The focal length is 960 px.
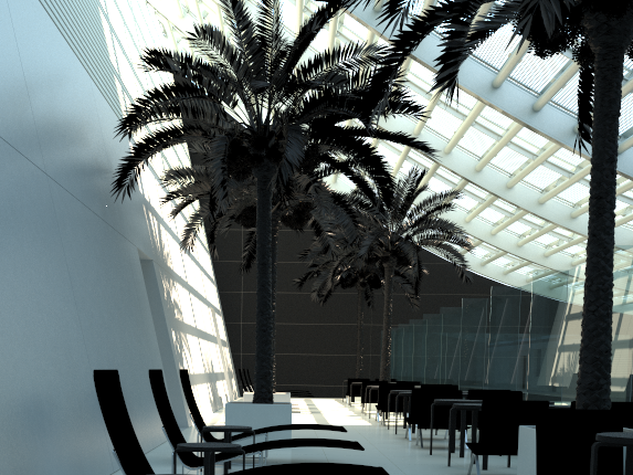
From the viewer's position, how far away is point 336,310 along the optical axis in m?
39.6

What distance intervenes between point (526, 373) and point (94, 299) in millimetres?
8021

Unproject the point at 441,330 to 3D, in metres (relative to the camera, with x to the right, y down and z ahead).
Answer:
(2.91, 2.15, 22.87)

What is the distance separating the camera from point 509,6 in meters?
10.7

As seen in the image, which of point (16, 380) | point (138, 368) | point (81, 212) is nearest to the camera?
point (16, 380)

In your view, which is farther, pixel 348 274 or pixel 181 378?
pixel 348 274

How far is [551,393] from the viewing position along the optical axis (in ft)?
46.8

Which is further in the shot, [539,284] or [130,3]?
[130,3]

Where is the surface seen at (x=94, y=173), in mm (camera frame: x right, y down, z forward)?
(-3129, -876, 14043)

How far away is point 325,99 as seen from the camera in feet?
47.0

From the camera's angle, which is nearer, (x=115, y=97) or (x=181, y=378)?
(x=181, y=378)

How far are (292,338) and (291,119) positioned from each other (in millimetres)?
24008

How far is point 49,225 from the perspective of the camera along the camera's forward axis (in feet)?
33.2

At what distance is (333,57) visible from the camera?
15.3 metres

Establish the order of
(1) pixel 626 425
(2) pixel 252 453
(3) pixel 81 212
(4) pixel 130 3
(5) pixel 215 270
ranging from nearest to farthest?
(2) pixel 252 453 → (1) pixel 626 425 → (3) pixel 81 212 → (4) pixel 130 3 → (5) pixel 215 270

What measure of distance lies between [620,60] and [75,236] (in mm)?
6028

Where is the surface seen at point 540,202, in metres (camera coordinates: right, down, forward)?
(5.99, -0.83, 27.34)

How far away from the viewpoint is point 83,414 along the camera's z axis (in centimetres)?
947

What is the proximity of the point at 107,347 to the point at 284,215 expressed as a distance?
9070mm

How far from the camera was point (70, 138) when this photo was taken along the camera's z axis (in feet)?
41.7

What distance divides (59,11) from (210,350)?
15339 millimetres

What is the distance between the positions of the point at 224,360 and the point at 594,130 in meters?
25.9

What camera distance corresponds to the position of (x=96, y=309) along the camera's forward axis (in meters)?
11.6
